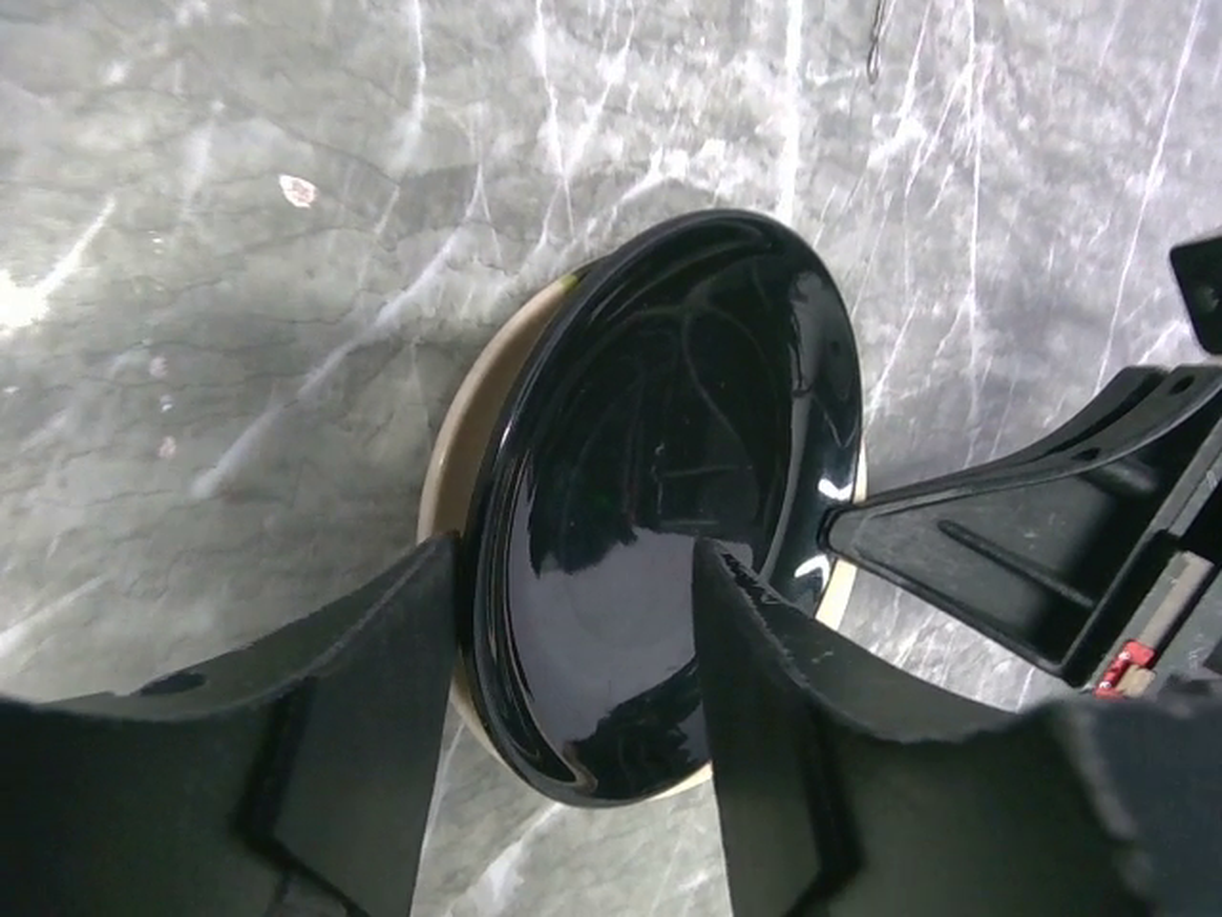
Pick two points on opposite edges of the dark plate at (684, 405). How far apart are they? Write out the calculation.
Real size ≈ 14.3 cm
Edges: (577, 804), (740, 212)
Size in pixels = √((740 − 577)² + (804 − 212)²) = 614 px
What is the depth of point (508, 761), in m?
0.154
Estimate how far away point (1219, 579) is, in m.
0.201
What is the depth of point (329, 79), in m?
0.158
